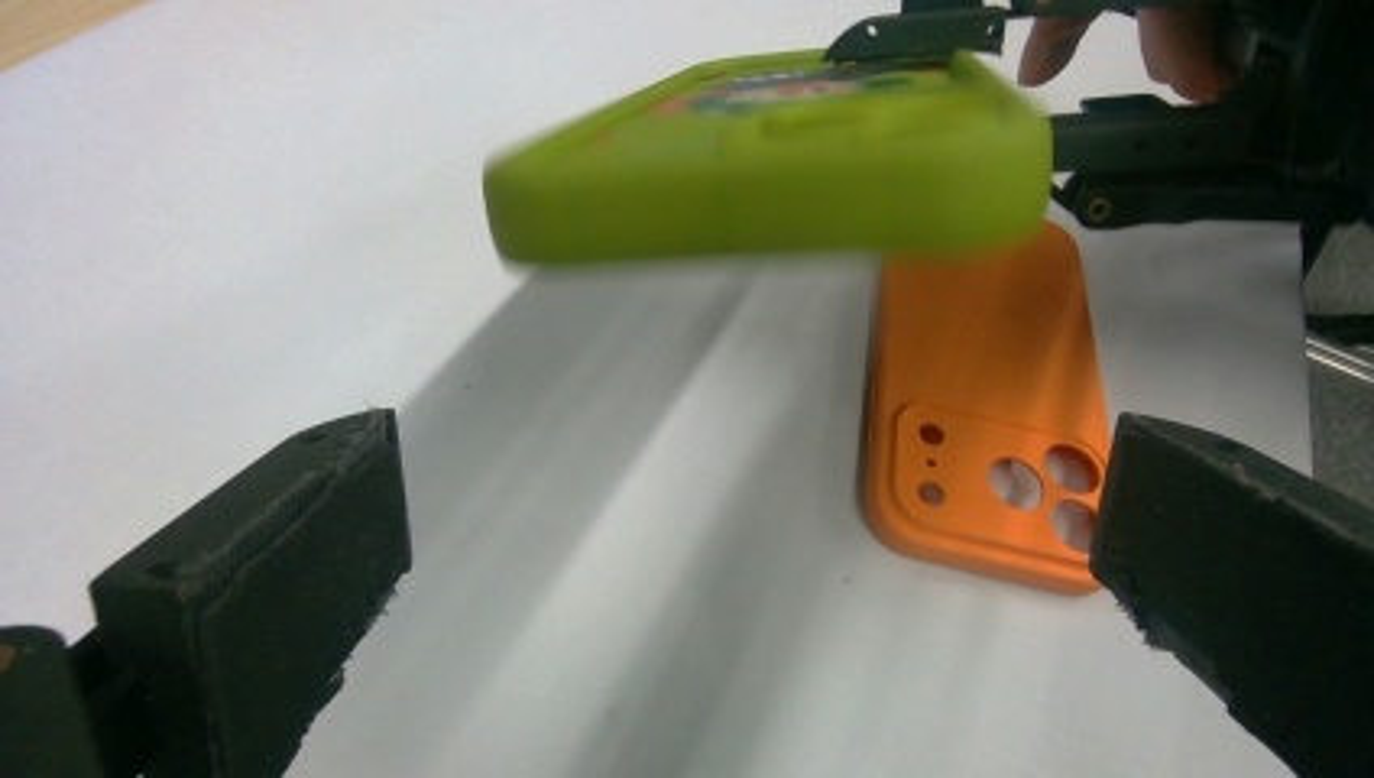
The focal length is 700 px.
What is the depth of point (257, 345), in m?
0.216
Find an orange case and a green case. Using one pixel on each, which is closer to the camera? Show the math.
Orange case: pixel (986, 465), depth ≈ 20.4 cm
Green case: pixel (779, 153), depth ≈ 10.8 cm
Compare the depths: 10.8 < 20.4
Closer to the camera: green case
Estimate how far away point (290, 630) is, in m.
0.063
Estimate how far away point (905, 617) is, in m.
0.190
